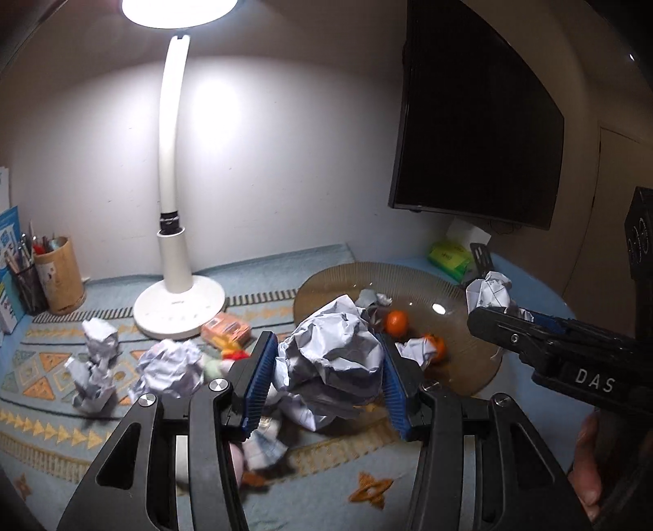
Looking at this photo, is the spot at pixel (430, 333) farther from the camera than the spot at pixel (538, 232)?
No.
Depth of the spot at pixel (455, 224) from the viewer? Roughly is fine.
~0.60 m.
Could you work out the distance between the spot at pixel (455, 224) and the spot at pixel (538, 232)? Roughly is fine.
~0.68 m.
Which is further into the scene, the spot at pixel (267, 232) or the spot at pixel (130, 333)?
The spot at pixel (267, 232).
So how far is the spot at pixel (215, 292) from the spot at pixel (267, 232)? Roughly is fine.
~0.15 m.
